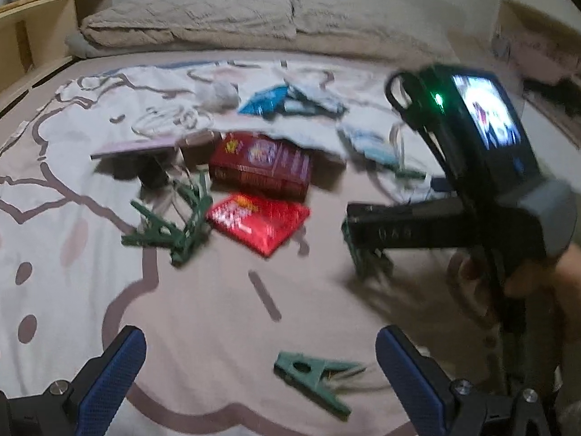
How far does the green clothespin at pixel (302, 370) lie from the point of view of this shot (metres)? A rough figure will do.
About 0.15 metres from the camera.
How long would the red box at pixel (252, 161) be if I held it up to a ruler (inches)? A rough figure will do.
It comes to about 3 inches.
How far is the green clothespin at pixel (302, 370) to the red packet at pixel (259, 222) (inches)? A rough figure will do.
Best guess: 4 inches.
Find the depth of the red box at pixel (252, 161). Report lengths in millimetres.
231 millimetres from the camera.
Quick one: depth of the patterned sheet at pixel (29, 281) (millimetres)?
162 millimetres from the camera.
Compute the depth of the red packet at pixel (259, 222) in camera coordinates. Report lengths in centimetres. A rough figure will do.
Somewhere near 21 centimetres.
